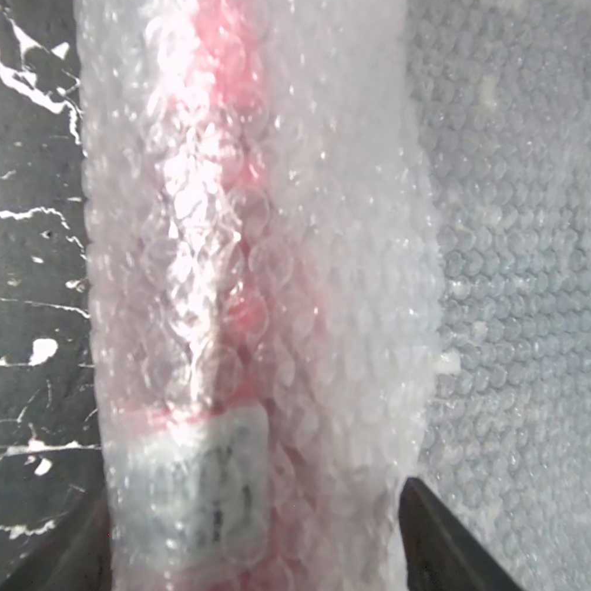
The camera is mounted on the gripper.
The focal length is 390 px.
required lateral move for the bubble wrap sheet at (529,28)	right
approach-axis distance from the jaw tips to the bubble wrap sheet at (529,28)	14.6 cm
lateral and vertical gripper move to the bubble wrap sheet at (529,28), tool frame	right 12.1 cm, up 10.1 cm
